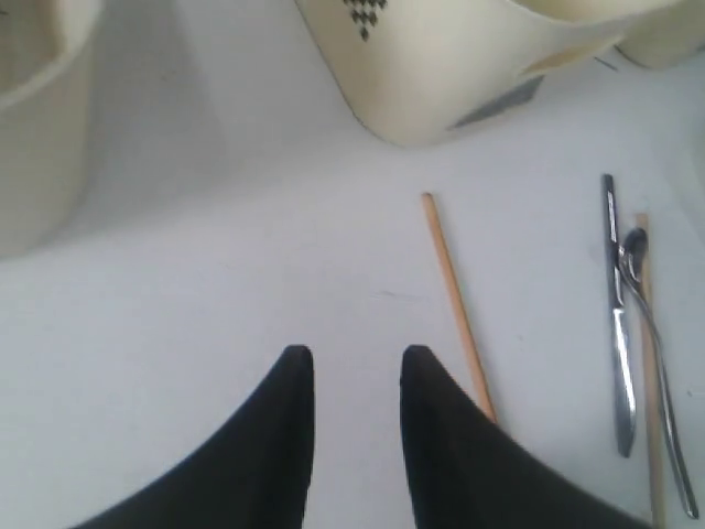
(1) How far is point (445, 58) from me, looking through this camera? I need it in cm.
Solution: The camera is 27 cm from point (445, 58).
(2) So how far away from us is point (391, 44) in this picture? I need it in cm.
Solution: I'd say 29 cm.
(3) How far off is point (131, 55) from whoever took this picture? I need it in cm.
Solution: About 33 cm.
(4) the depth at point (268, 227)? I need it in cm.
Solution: About 32 cm from the camera.
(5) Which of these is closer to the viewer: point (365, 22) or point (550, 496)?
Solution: Point (550, 496) is nearer the lens.
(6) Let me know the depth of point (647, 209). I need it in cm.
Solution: The depth is 43 cm.
